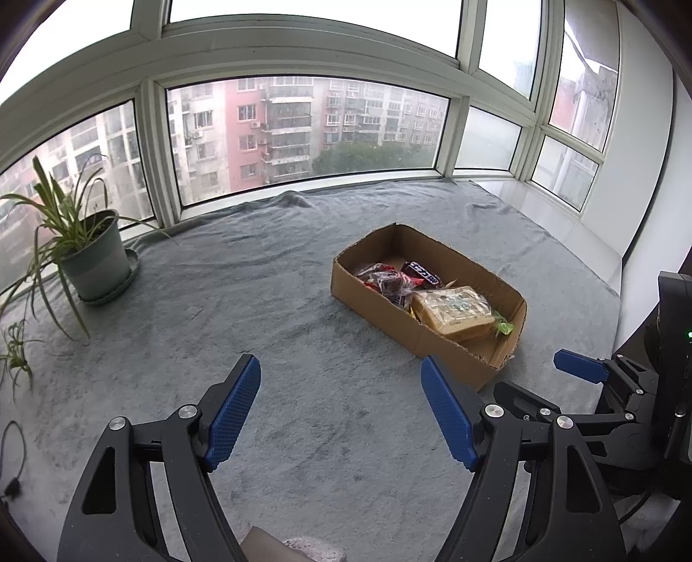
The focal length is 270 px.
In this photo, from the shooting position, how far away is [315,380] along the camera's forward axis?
293 millimetres

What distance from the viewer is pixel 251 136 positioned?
20.19 inches

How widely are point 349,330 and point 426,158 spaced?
2.520ft

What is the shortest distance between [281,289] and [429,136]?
0.75m

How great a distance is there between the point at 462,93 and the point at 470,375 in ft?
2.78

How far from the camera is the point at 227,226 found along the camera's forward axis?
51.3 cm

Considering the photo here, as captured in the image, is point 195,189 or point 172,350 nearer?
point 172,350

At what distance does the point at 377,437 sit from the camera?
24.6cm

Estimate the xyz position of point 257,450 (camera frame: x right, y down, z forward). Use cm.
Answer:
(-8.5, 16.5, 22.4)

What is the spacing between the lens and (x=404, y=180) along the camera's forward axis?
2.599ft

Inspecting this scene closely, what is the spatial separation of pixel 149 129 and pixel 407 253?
54.0 cm

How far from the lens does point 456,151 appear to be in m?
0.80

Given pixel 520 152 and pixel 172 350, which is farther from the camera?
pixel 520 152

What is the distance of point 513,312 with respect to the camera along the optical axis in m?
0.36

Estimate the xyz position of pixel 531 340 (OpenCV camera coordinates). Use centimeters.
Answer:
(31.7, 8.7, 35.5)

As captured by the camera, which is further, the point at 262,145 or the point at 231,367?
the point at 262,145

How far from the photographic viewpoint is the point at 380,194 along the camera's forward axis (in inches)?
26.90

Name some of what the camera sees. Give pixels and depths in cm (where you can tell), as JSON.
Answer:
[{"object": "box", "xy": [376, 303], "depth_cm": 32.4}, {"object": "cable", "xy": [12, 489]}, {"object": "potted plant", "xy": [93, 264]}]
